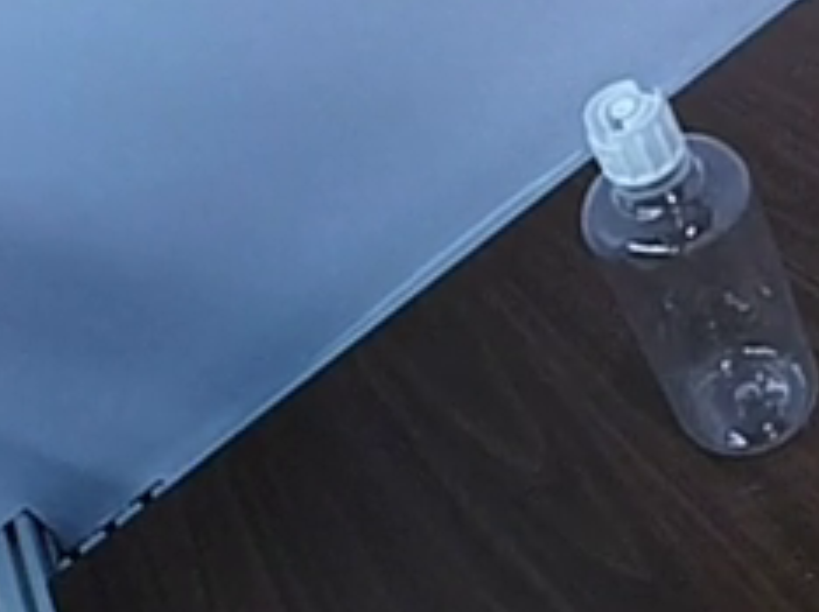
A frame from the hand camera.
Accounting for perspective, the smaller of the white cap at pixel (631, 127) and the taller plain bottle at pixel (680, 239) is the white cap.
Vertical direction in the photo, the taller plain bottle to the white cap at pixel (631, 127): up.
